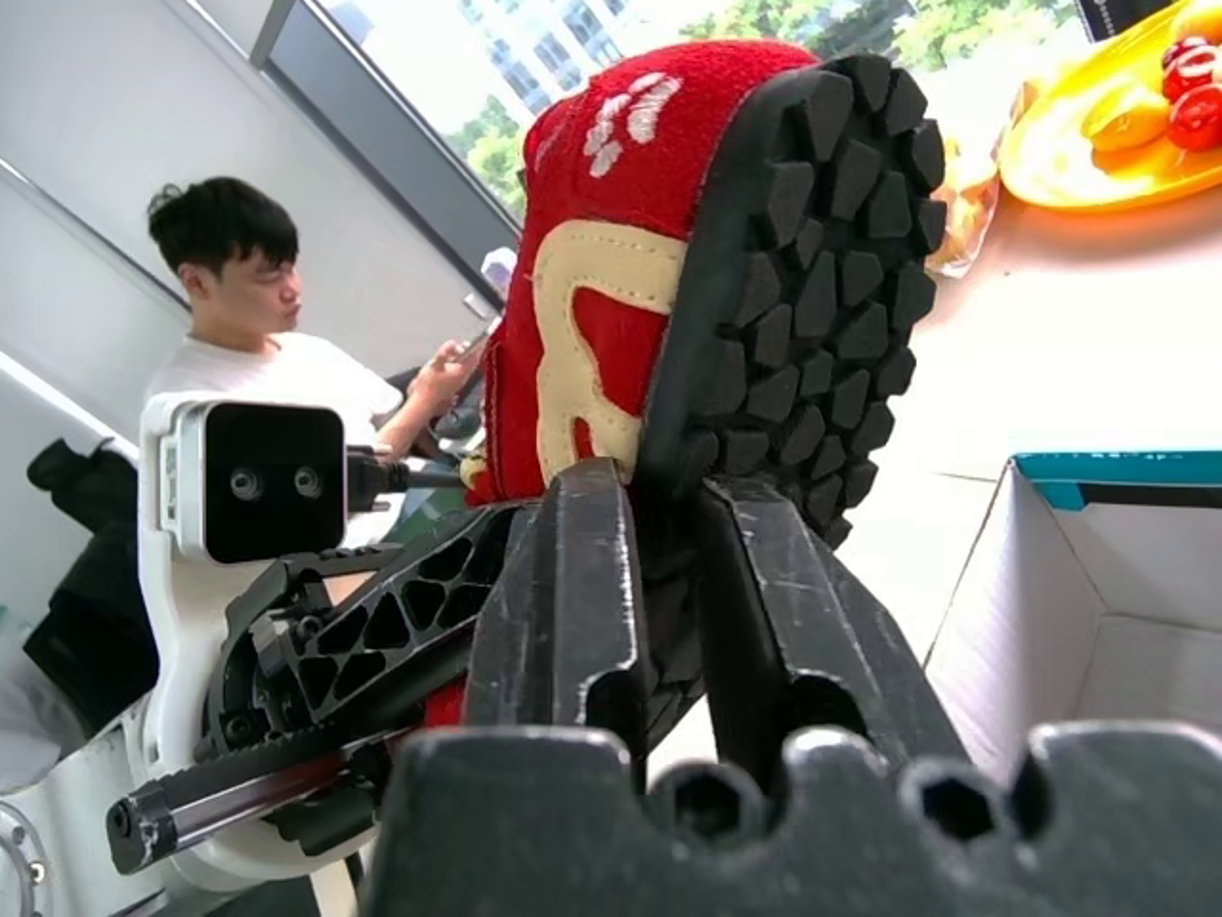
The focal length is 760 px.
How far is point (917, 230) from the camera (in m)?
0.120
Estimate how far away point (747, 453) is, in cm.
10.3
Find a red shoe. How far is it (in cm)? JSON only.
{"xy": [718, 295], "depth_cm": 10.1}
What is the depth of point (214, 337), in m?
1.023
